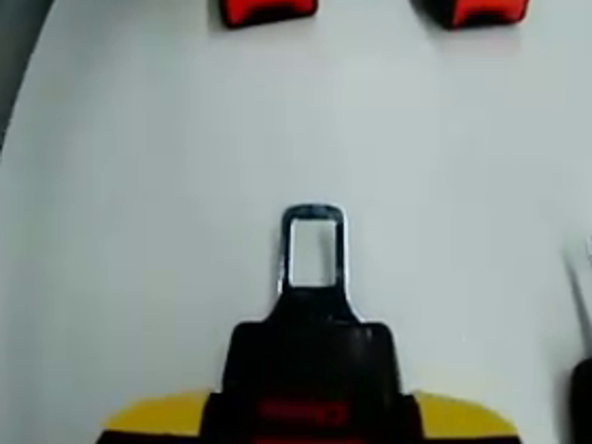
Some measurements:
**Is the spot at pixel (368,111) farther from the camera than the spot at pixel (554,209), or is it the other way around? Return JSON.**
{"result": "spot at pixel (368,111)"}

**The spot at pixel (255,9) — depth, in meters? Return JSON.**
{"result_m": 0.201}

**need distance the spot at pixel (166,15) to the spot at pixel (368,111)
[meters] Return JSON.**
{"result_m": 0.129}

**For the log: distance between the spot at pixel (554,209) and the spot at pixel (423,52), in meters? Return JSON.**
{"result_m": 0.096}

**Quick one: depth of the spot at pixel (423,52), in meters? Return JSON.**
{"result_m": 0.197}

